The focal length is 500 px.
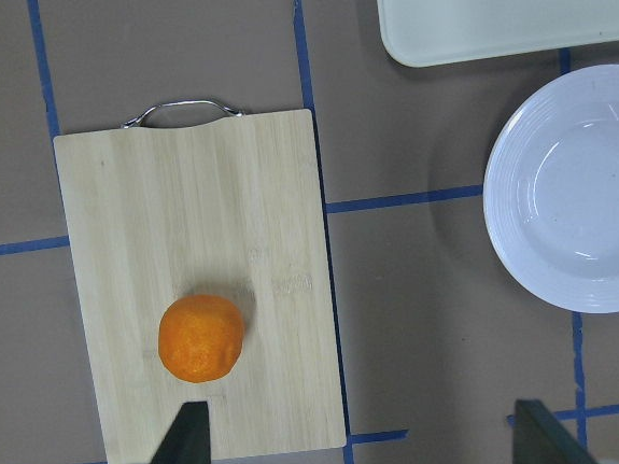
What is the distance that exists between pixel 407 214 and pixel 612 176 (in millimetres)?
195

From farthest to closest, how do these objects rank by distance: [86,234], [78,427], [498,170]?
1. [78,427]
2. [86,234]
3. [498,170]

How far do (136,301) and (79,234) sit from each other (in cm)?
8.5

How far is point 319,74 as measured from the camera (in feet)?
1.514

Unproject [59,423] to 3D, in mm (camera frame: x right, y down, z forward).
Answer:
(-264, 203, 539)

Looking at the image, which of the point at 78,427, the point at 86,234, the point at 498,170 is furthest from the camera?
the point at 78,427

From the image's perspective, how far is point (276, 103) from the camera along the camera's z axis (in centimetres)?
46.8

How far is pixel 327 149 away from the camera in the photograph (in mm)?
475

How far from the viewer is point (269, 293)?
0.496 meters

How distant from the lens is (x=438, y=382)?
51.8 centimetres

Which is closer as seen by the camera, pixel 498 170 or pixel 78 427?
pixel 498 170

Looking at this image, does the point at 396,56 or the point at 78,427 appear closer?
the point at 396,56

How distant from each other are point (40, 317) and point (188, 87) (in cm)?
27.6

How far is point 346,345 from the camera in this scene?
512 millimetres

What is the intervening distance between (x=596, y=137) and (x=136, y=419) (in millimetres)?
532

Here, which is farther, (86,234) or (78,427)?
(78,427)

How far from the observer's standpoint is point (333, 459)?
0.529m

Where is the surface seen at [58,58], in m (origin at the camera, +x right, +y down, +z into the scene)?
(-0.229, -0.159, 0.466)

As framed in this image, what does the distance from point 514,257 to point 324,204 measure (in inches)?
7.37

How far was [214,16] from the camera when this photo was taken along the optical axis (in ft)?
1.491

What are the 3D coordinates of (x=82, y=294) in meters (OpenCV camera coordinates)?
(-0.224, 0.062, 0.502)

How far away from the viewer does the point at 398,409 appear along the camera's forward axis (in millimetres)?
524

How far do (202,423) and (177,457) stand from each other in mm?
23
